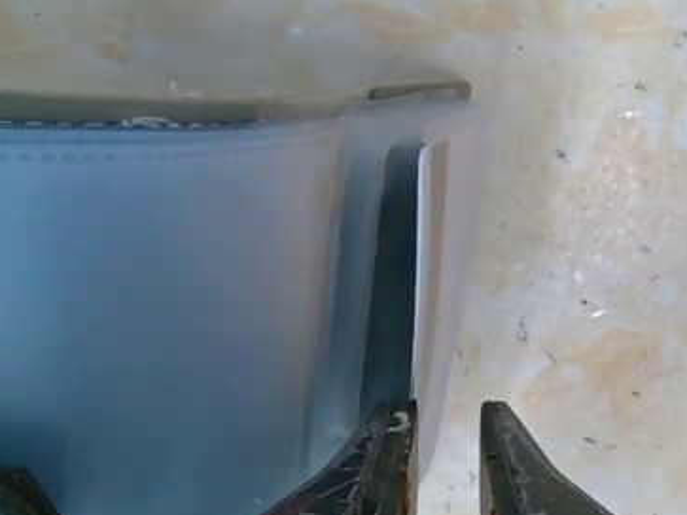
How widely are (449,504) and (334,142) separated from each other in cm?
15.2

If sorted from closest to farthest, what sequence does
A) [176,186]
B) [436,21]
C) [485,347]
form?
1. [176,186]
2. [436,21]
3. [485,347]

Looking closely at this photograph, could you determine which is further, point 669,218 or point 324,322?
point 669,218

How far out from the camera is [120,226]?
0.328 ft

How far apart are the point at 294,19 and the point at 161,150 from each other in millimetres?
109

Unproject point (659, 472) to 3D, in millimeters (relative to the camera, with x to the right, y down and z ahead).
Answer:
(95, 65, 234)

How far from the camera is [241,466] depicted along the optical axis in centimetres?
11.5

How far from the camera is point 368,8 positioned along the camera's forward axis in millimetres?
198

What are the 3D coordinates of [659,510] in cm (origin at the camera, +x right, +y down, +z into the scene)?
(9.7, 7.8, 23.8)

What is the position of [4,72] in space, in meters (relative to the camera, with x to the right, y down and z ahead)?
(-0.077, -0.042, 0.205)

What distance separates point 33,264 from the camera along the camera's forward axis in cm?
9.7

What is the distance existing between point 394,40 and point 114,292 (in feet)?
0.40

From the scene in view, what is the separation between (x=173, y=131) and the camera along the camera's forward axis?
0.10 m

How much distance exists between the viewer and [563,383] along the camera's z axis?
8.88 inches

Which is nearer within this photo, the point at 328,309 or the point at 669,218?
the point at 328,309

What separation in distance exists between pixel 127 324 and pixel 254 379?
0.02 metres

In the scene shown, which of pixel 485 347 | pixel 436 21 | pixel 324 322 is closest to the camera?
pixel 324 322

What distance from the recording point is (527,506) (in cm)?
9.0

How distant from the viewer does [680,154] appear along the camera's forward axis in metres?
0.21

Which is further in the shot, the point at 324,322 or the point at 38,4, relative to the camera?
the point at 38,4

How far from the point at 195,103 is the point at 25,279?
114 mm

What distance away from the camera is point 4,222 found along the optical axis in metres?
0.10

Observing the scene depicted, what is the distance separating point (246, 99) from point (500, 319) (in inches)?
3.41
